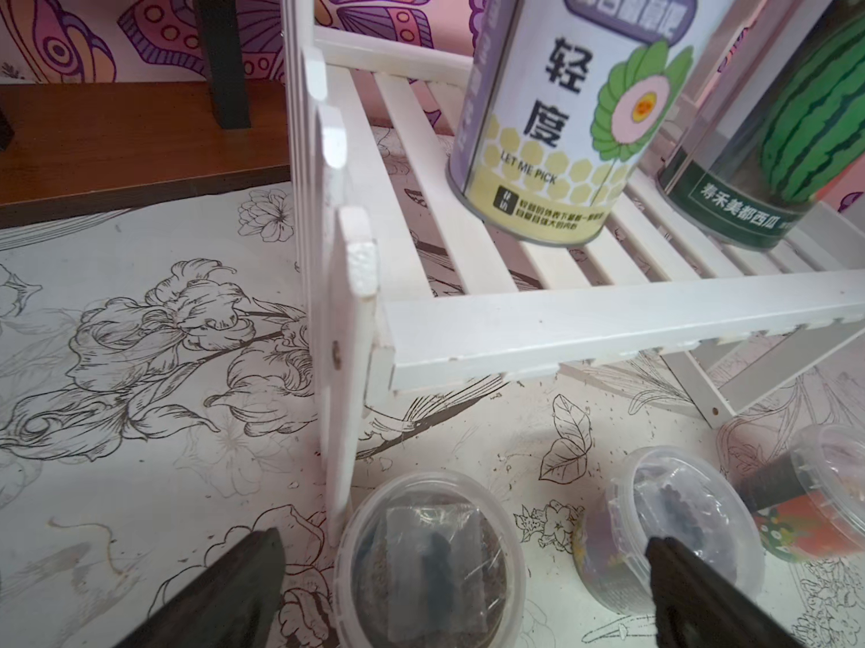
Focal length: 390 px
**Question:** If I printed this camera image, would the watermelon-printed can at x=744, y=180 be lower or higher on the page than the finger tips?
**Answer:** Higher

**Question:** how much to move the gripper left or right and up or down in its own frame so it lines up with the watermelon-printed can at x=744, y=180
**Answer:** Right by 13.0 centimeters, then up by 6.8 centimeters

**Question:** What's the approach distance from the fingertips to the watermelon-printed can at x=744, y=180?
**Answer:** Around 12.9 centimeters

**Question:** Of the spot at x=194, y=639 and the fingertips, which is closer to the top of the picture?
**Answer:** The fingertips

